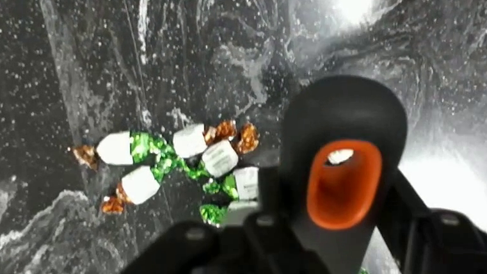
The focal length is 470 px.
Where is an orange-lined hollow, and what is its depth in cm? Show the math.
Pixel: (342, 188)
Endpoints: (309, 177), (375, 191)
Size in the image = √((375 − 309)² + (191 − 177)²) = 67 px
Actual size ≈ 2.2 cm
Distance = focal length × actual size / size in the image = 470 × 2.2 / 67 = 15.4 cm
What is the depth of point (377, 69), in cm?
31.5
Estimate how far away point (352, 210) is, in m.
0.152
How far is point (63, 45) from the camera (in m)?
0.322
